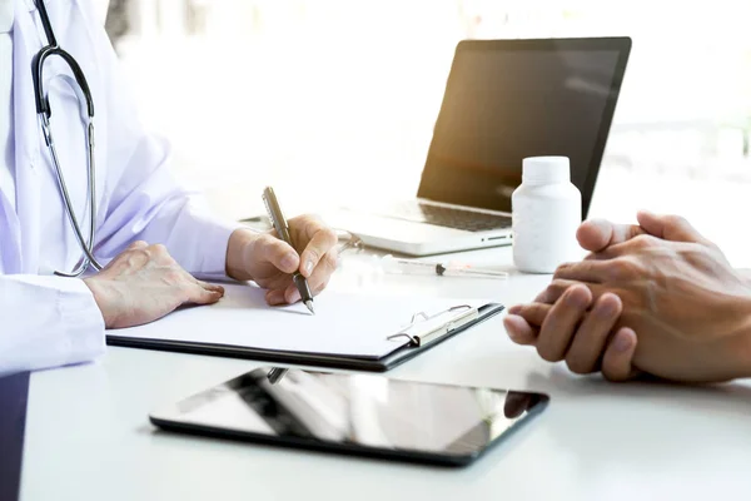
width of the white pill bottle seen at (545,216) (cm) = 6
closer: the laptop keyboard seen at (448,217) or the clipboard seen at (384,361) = clipboard
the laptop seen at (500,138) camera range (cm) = 152
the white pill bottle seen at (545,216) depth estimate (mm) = 1208
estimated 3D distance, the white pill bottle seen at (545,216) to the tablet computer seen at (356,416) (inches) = 16
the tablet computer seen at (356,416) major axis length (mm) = 217
